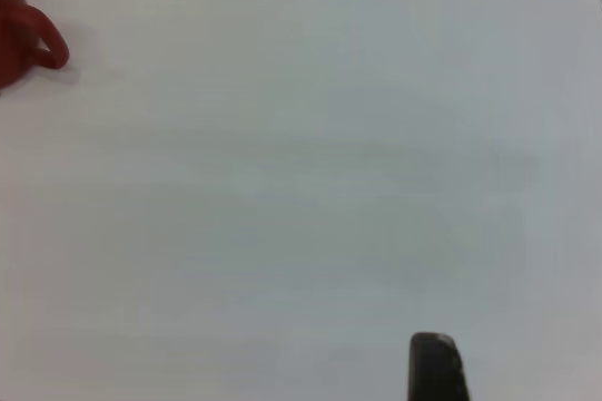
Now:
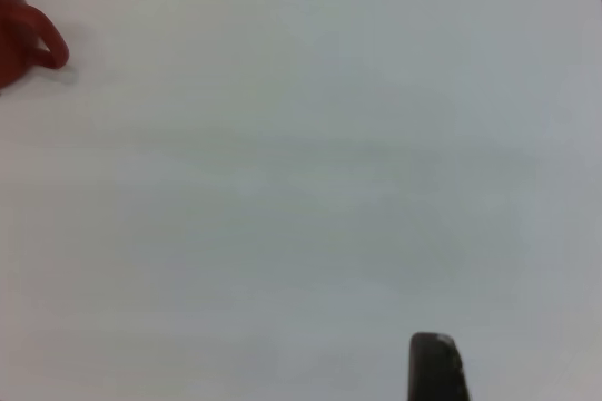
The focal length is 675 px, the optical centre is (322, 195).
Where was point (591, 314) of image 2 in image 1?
[591, 314]
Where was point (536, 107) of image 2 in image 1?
[536, 107]
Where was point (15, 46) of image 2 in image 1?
[15, 46]
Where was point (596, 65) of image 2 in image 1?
[596, 65]
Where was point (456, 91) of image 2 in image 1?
[456, 91]
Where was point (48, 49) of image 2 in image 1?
[48, 49]
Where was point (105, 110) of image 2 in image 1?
[105, 110]
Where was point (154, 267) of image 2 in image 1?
[153, 267]
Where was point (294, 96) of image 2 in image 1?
[294, 96]
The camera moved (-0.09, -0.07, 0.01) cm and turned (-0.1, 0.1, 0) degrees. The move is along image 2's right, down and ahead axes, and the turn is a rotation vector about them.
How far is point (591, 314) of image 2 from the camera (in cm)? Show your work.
Match in image 1: (591, 314)
Lens distortion: small
Without the rotation = (591, 314) rotated by (0.1, -0.1, 0) degrees = (590, 313)
Parallax in x = 590 - 591 = -1 px, too small to triangulate
Depth ≈ 49.3 cm
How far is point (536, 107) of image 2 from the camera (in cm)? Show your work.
Match in image 1: (536, 107)
Lens distortion: small
Without the rotation = (536, 107) rotated by (0.1, -0.1, 0) degrees = (535, 106)
Parallax in x = 535 - 536 = -1 px, too small to triangulate
Depth ≈ 58.0 cm
